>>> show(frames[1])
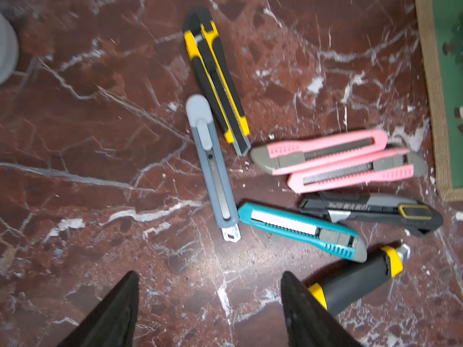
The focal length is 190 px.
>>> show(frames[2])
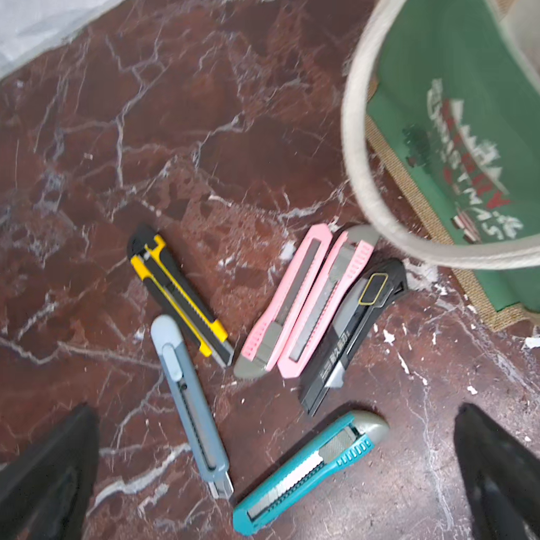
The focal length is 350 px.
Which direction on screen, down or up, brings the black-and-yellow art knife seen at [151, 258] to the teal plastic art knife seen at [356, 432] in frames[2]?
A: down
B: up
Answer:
A
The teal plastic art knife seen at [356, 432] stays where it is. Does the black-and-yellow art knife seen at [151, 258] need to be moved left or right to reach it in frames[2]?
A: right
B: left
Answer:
A
